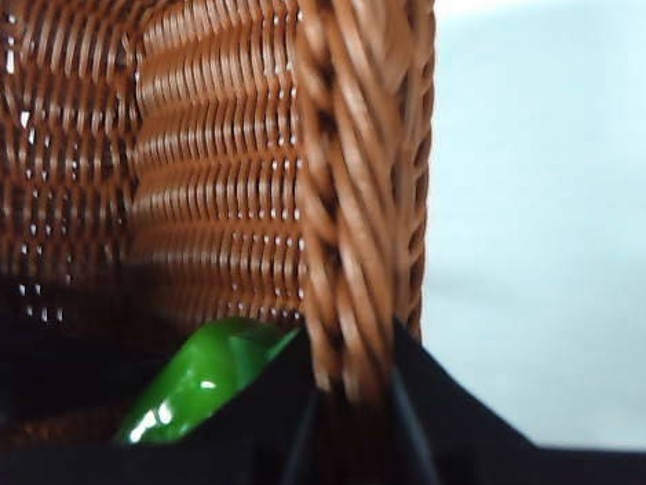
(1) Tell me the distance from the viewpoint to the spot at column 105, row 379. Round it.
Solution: 0.22 metres
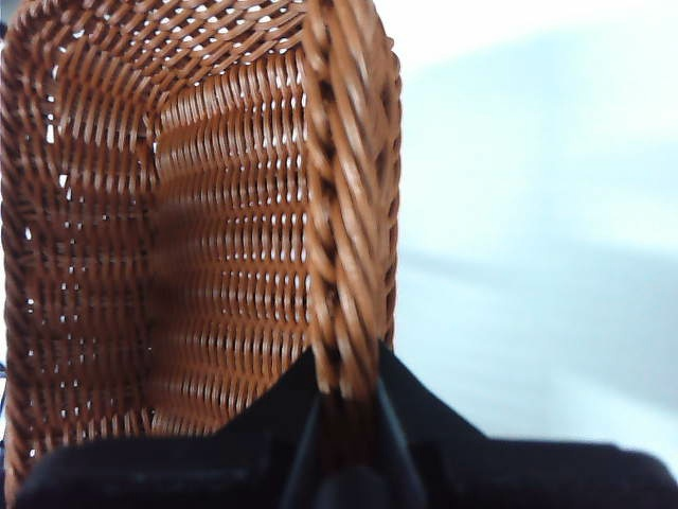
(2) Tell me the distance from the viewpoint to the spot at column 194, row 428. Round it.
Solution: 0.21 metres
